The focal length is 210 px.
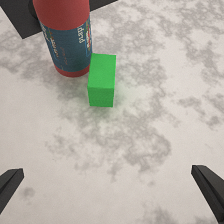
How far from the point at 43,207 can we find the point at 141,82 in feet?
0.715

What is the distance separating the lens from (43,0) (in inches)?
8.56

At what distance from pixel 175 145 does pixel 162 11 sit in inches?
10.58

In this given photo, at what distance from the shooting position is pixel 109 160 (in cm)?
27.2

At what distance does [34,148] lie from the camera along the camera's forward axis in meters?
0.275

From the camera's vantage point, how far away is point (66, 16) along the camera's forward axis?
0.224 m

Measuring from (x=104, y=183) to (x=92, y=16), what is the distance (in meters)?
0.297

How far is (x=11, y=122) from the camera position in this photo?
0.290m

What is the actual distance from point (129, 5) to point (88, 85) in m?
0.234

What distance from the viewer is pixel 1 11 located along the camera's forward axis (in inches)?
14.85

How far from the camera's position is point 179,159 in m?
0.276

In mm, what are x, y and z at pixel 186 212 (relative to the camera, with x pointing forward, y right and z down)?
(248, 92, 124)

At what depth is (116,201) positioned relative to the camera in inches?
9.91

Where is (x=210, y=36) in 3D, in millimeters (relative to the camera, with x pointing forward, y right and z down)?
(375, 185, -141)

